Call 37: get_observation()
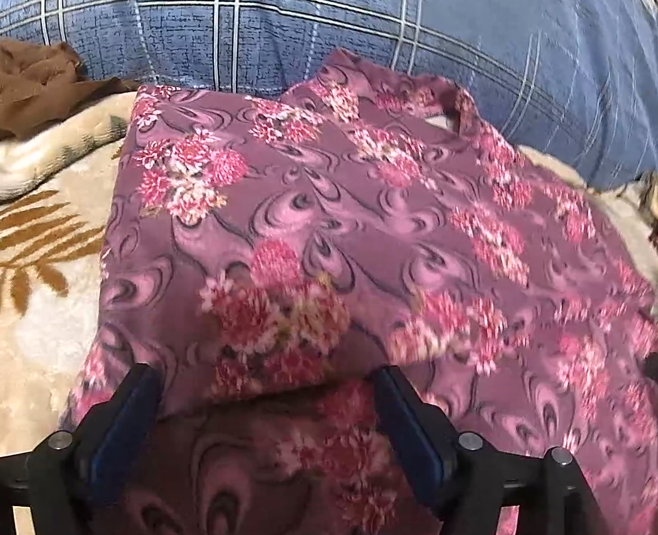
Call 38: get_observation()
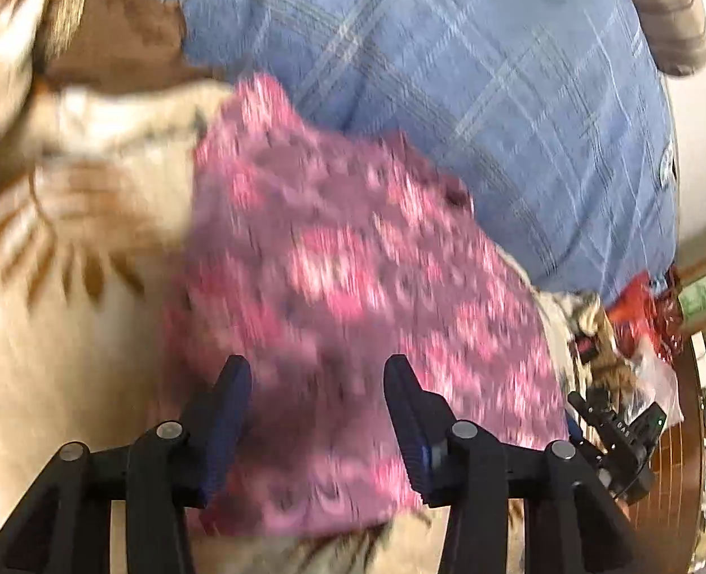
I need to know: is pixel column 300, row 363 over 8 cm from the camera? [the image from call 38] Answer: Yep
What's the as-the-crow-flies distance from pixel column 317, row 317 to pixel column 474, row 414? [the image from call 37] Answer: Around 7.3 cm
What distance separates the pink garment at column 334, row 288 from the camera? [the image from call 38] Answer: Around 21.8 cm
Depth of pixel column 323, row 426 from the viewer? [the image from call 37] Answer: Around 11.1 cm
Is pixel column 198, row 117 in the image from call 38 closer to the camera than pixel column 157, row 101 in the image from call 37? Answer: Nope
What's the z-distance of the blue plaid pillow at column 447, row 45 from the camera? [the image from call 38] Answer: Around 23.5 cm
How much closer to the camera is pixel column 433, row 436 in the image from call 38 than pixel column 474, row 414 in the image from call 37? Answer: 4.0 cm
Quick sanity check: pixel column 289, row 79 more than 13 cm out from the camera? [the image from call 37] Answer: Yep
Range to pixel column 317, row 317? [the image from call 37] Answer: Around 12.0 cm
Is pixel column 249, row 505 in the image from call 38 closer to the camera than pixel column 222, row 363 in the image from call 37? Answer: Nope
